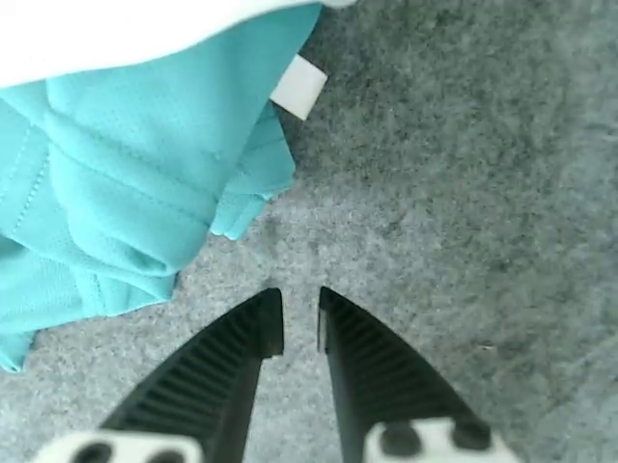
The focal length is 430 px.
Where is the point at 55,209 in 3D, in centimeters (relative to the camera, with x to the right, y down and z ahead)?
(-7.5, -0.7, 13.0)

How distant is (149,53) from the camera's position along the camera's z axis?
0.262ft

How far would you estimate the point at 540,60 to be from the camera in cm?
14.0

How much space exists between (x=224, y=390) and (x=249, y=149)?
64 millimetres

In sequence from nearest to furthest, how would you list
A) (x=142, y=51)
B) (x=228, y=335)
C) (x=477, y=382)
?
(x=142, y=51)
(x=228, y=335)
(x=477, y=382)

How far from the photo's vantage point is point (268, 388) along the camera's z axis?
186 mm

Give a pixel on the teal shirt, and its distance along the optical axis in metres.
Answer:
[116, 184], 0.095 metres

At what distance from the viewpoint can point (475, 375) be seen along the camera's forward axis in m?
0.18

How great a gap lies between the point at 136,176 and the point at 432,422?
0.08m

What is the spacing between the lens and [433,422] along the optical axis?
0.256 ft

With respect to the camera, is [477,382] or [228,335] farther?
[477,382]

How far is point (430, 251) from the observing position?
0.16 m

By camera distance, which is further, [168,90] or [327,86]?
[327,86]

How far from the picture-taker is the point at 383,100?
14.5 centimetres

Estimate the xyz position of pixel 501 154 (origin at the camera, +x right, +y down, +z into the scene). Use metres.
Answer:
(0.067, -0.027, 0.151)

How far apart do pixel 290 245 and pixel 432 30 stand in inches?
3.38

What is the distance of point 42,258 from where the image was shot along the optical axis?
0.14 m

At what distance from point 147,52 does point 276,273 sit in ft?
0.33
